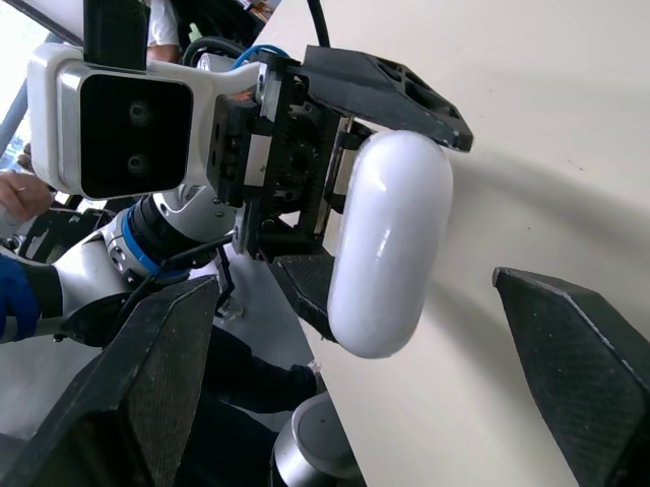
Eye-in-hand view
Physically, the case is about 1.9 in in length.
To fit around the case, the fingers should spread 0.8 in.
